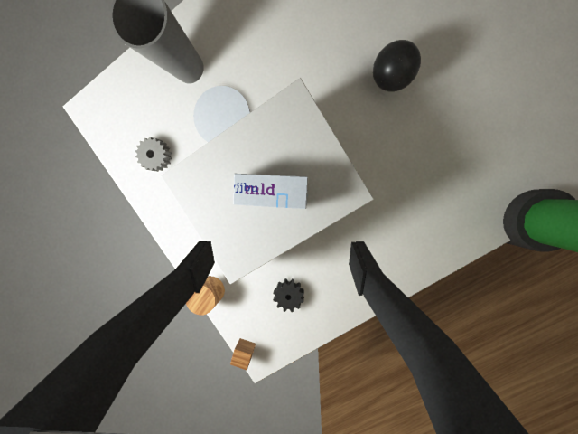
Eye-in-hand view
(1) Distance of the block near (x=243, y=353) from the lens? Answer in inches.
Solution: Around 15.1 in.
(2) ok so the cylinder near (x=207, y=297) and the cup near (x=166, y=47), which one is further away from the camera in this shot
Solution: The cylinder.
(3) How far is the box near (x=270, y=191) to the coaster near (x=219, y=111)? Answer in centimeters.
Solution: Around 20.7 cm.
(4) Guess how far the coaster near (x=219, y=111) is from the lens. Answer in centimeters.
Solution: Around 37.2 cm.
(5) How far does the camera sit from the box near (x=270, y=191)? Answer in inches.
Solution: Around 9.8 in.
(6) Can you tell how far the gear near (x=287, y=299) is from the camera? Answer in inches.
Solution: Around 15.0 in.
